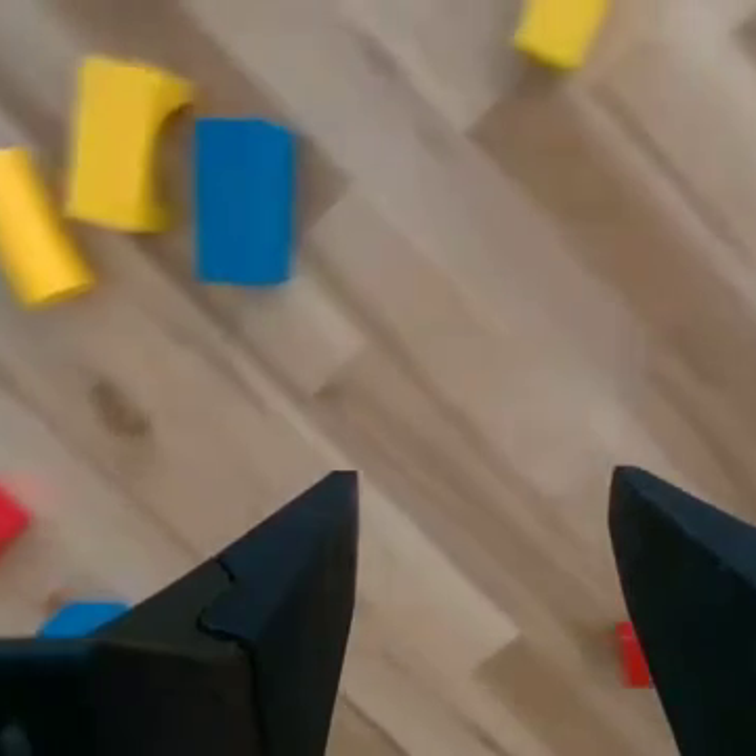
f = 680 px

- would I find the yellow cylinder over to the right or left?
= left
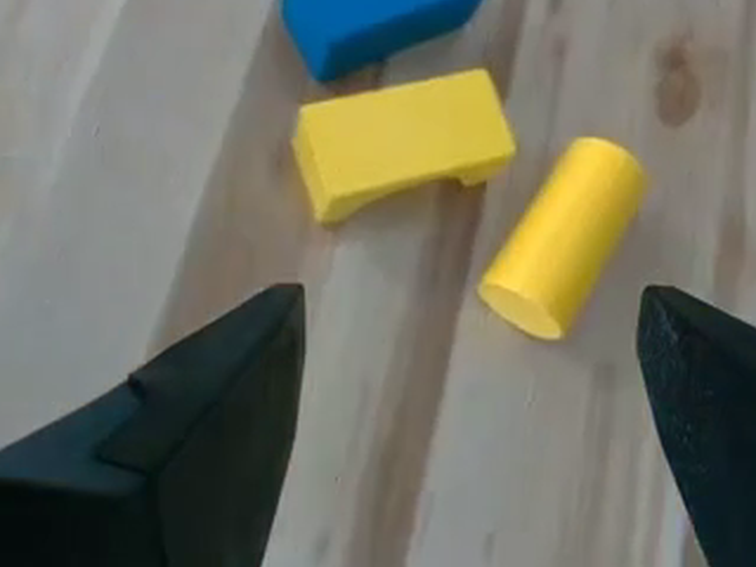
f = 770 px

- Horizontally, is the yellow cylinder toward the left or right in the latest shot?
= right
